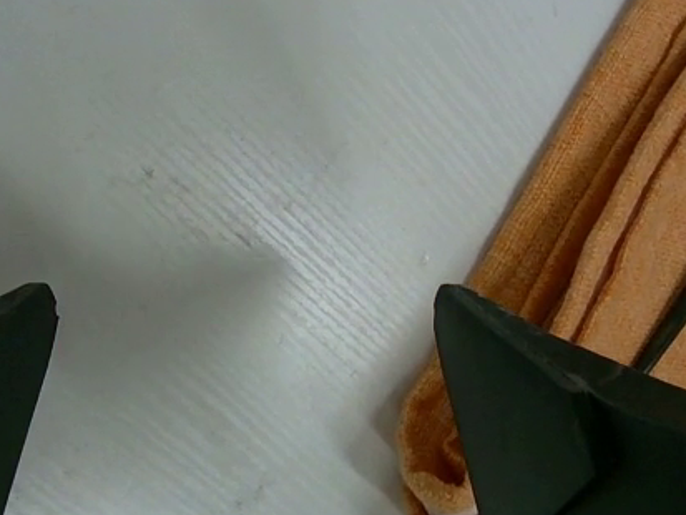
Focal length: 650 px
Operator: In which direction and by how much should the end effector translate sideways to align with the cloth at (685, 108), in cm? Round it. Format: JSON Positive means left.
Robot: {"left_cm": -15}
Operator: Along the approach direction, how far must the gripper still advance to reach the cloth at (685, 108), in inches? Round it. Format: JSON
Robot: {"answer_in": 4}
